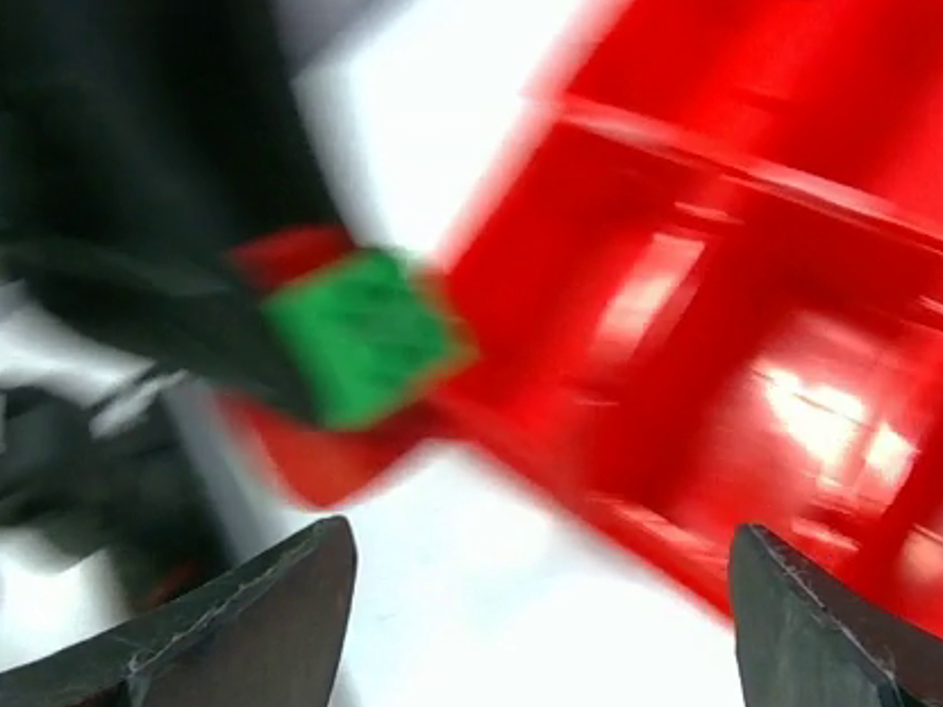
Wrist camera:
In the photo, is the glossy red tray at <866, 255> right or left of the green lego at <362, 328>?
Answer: right
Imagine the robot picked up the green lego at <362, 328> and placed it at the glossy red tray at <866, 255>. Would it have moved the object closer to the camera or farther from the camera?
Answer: farther
